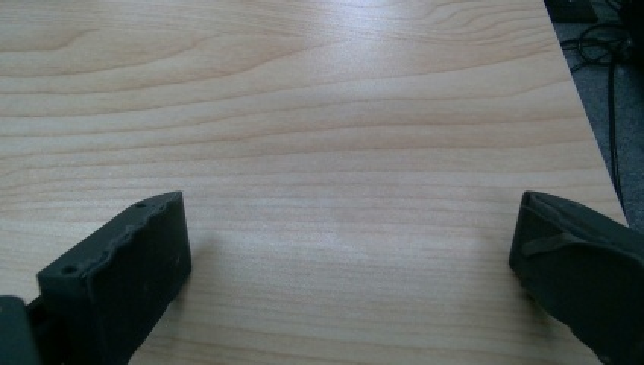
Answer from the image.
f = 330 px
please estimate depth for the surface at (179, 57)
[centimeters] 13.1 cm.
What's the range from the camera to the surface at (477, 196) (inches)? 4.0 in.
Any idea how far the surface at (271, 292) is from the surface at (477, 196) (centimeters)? 6.8 cm.
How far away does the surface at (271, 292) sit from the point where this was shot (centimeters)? 9.1 cm.
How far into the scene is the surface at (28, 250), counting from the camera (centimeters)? 9.8 cm.
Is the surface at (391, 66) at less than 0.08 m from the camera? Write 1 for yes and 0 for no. 0
